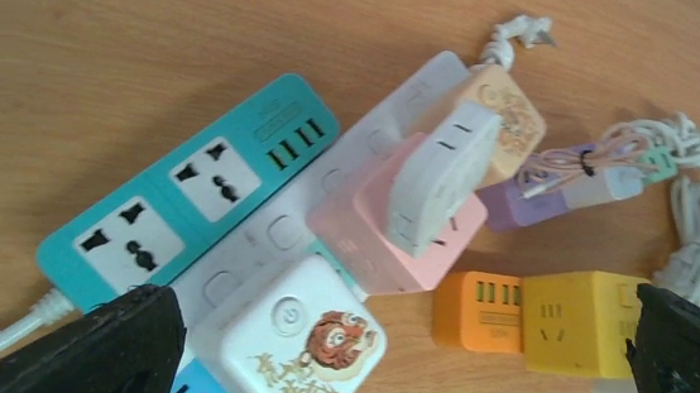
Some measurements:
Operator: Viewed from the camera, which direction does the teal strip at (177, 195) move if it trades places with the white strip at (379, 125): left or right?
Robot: Right
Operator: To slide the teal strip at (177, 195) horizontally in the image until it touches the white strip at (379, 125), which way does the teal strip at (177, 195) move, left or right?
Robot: Right
